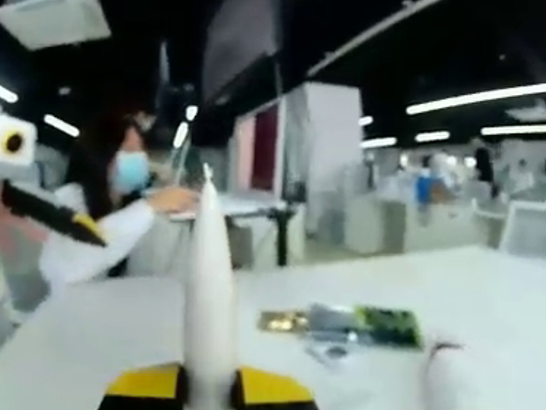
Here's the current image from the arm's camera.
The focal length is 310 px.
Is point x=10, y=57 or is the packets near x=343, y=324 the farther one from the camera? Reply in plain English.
Comparing the packets near x=343, y=324 and point x=10, y=57, the more distant object is point x=10, y=57.

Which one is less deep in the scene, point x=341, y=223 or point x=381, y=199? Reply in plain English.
Weighing point x=341, y=223 against point x=381, y=199 for camera distance, the nearer is point x=381, y=199.

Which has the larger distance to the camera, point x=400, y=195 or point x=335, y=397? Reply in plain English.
Between point x=400, y=195 and point x=335, y=397, the greater distance from the camera belongs to point x=400, y=195.

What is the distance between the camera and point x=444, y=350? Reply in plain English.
The z-distance from the camera to point x=444, y=350 is 0.24 metres.

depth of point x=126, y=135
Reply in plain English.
The z-distance from the camera to point x=126, y=135 is 0.72 metres.

